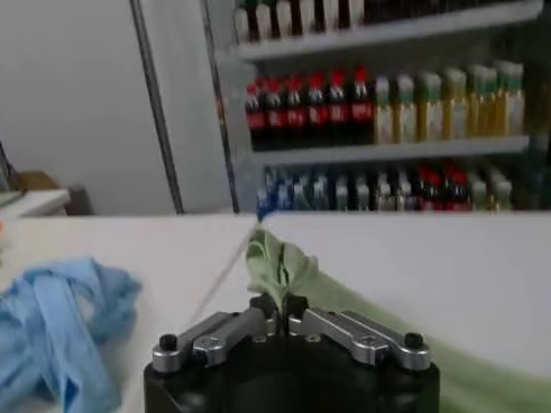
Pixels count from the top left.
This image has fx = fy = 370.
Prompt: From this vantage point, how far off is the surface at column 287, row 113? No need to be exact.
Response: 49 in

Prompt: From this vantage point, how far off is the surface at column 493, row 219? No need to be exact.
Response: 20 in

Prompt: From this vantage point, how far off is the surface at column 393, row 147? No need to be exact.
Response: 47 in

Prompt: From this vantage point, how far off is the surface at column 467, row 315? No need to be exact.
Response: 14 in

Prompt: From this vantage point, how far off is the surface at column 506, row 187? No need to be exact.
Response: 47 in

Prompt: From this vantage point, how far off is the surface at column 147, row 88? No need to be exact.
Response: 77 in

